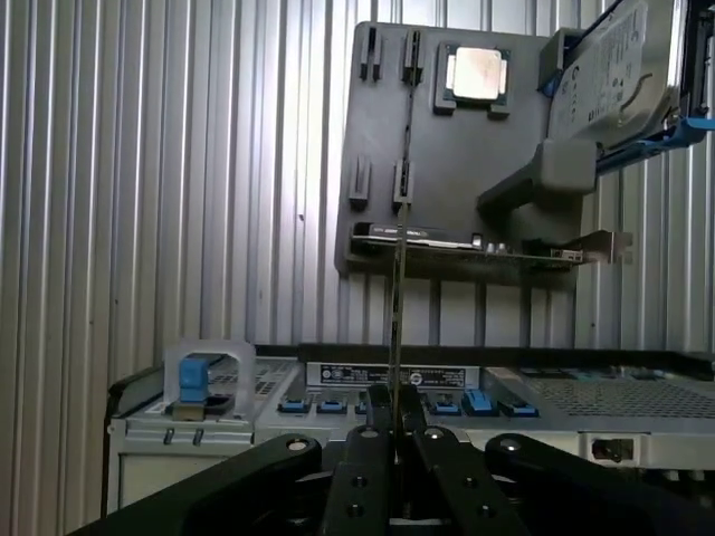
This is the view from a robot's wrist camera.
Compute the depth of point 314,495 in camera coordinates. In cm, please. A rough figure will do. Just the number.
10
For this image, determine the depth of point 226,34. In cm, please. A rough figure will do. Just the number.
38
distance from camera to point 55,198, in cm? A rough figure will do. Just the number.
38
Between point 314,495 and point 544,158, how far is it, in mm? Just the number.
210
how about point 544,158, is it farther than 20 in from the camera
no
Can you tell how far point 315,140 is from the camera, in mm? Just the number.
381
